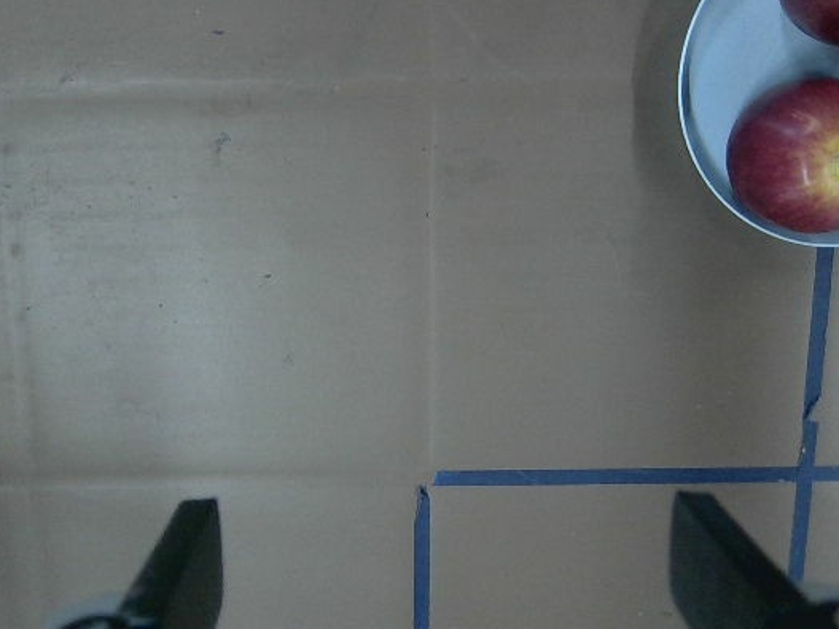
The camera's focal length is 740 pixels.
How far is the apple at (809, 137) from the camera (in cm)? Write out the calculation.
Actual span ≈ 7.7 cm
Endpoints: (809, 78), (809, 233)
Apparent span = 233 - 78 = 155 px
Distance = focal length × actual span / apparent span = 740 × 7.7 / 155 = 36.8 cm
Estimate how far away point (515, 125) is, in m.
0.422
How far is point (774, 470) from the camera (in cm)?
45.3
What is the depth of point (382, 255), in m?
0.433
